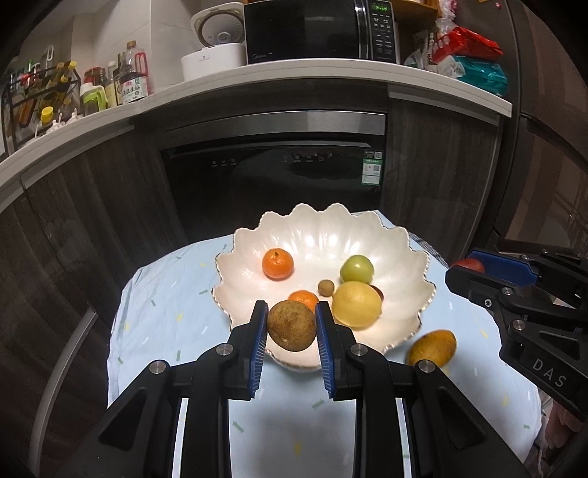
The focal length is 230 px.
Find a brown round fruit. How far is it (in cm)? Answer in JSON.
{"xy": [290, 325], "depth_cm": 10.5}
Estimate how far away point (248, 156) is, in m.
0.51
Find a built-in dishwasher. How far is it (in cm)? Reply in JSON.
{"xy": [272, 173], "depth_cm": 53.3}
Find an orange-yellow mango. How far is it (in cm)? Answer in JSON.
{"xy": [433, 347], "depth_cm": 20.3}
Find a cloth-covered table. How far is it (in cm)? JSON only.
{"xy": [162, 304], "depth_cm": 31.2}
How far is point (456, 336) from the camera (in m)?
0.23
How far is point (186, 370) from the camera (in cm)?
7.1
